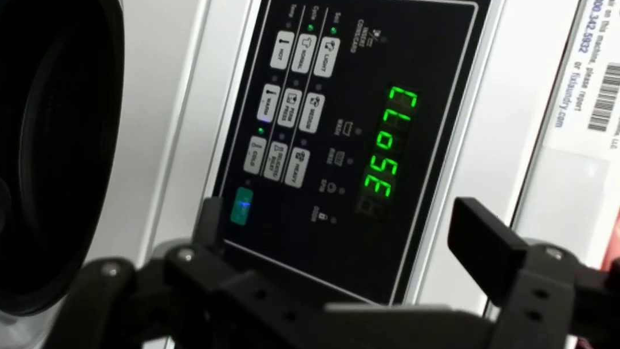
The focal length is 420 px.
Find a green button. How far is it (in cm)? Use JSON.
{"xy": [241, 206], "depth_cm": 27.3}
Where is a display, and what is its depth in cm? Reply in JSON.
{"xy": [391, 141], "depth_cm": 23.3}
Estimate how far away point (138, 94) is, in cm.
33.3
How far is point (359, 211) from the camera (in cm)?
23.9
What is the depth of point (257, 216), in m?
0.268
